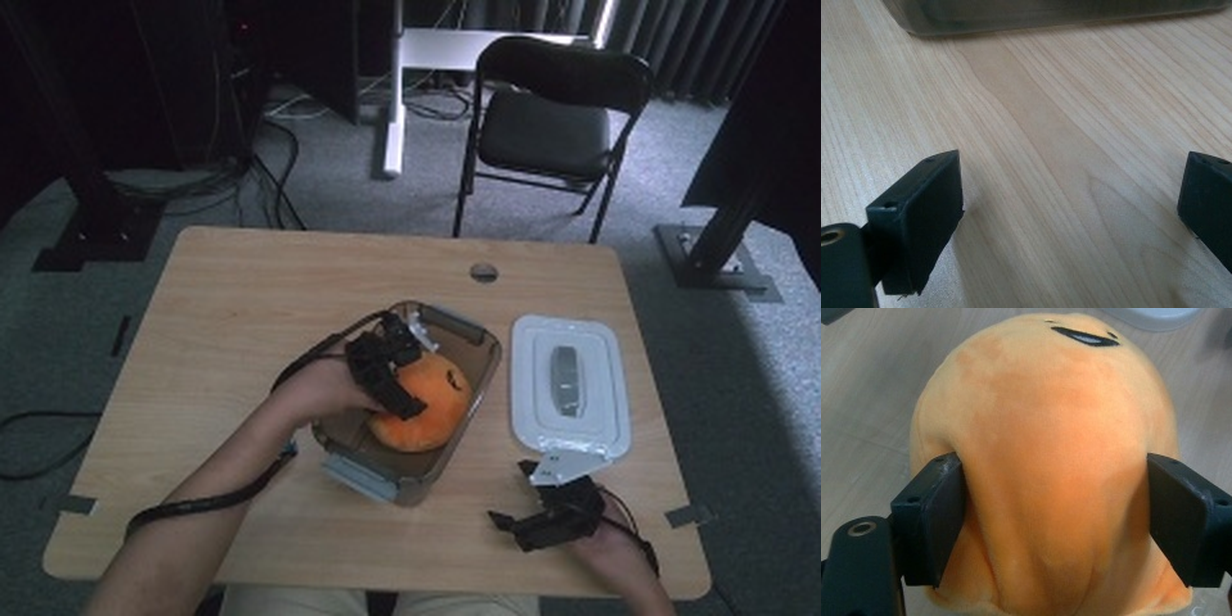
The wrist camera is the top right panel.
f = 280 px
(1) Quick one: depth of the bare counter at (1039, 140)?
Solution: 11.8 centimetres from the camera.
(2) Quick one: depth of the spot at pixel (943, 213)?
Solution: 7.8 centimetres from the camera.
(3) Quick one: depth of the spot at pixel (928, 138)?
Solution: 12.2 centimetres from the camera.
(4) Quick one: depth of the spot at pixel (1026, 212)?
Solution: 10.3 centimetres from the camera.
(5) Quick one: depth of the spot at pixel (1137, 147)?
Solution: 11.2 centimetres from the camera.
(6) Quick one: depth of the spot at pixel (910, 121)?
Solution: 12.8 centimetres from the camera.
